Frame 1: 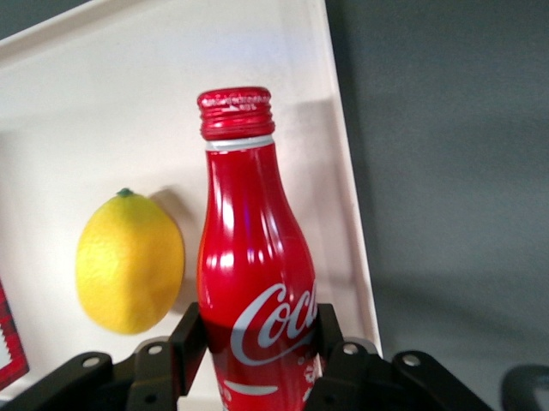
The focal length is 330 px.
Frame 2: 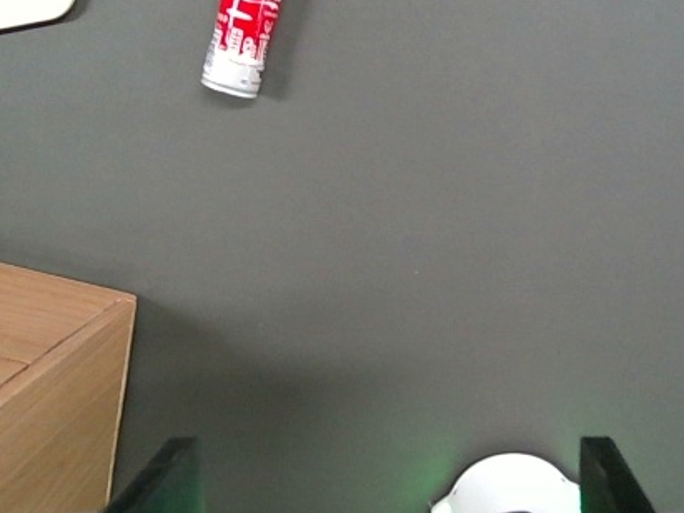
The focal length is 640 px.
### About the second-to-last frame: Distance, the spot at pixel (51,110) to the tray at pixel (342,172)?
7.8 in

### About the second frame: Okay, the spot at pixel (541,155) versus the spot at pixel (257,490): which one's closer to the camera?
The spot at pixel (541,155)

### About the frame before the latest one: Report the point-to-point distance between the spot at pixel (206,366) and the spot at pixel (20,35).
9.7 in

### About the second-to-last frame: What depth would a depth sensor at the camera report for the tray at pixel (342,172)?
6.8 in

